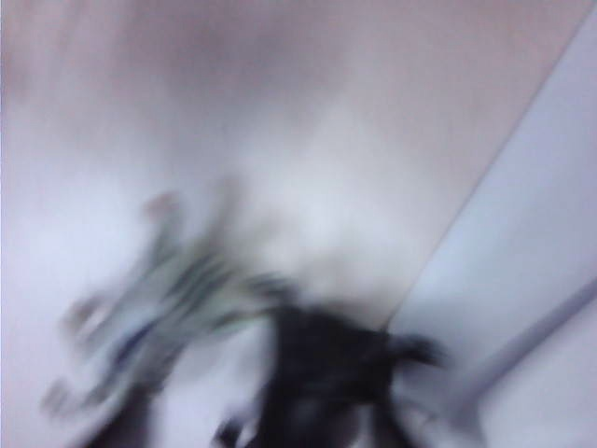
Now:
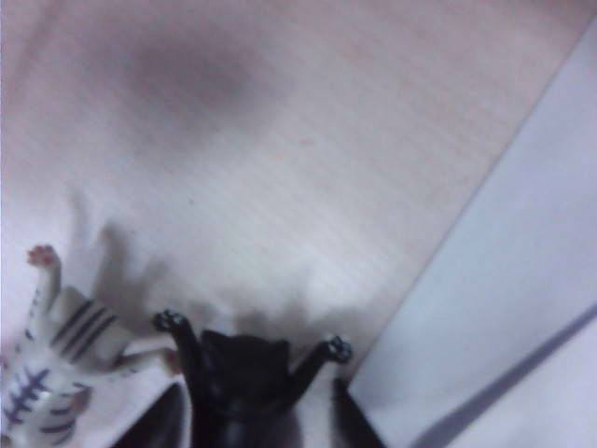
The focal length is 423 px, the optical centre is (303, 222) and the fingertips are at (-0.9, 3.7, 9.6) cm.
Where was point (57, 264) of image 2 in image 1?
[173, 215]
